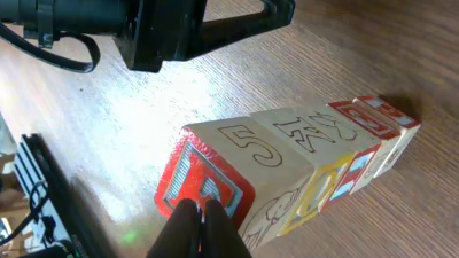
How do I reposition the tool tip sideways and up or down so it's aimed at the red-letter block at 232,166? 0.9 centimeters right; 1.0 centimeters up
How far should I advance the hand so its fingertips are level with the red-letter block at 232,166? approximately 0.8 centimeters
